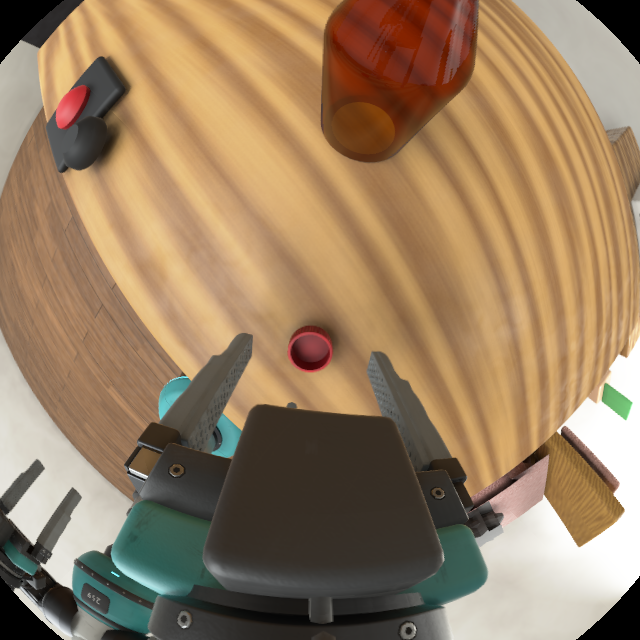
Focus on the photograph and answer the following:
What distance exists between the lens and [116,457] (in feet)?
4.463

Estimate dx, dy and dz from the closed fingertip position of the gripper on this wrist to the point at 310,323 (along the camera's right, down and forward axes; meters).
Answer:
(-0.001, -0.020, 0.025)

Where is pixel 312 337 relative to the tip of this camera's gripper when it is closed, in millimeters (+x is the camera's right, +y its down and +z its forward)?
(0, -9, 27)

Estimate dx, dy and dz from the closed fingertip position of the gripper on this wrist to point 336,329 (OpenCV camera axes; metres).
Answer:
(0.019, -0.016, 0.027)

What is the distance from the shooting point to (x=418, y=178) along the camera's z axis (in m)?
0.158

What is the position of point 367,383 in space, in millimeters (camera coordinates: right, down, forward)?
(42, 56, 210)

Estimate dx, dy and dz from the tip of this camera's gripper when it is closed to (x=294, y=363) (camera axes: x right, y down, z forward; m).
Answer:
(-0.013, 0.010, 0.018)

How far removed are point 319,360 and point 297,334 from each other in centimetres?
3.4

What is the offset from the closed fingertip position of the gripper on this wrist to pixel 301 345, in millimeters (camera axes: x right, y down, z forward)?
(-9, -3, 29)

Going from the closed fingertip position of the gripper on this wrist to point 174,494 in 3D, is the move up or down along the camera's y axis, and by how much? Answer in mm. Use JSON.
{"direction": "down", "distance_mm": 16}

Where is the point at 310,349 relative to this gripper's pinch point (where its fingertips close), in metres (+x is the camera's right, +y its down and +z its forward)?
(-0.002, 0.000, 0.030)

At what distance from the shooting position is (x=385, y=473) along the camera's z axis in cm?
3.4

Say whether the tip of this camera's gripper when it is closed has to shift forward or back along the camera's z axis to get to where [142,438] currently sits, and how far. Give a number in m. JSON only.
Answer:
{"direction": "back", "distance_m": 0.109}

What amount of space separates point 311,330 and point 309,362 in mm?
34

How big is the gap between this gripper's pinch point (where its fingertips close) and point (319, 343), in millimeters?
29

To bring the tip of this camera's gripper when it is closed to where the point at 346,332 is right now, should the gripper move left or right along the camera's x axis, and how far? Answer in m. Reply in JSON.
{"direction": "right", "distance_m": 0.027}

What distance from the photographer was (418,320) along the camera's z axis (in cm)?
19.3

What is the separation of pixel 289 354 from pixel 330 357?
0.031m

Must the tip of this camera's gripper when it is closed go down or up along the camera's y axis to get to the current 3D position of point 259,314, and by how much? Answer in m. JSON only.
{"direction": "up", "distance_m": 0.027}

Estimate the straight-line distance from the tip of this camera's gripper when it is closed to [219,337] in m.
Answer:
0.083
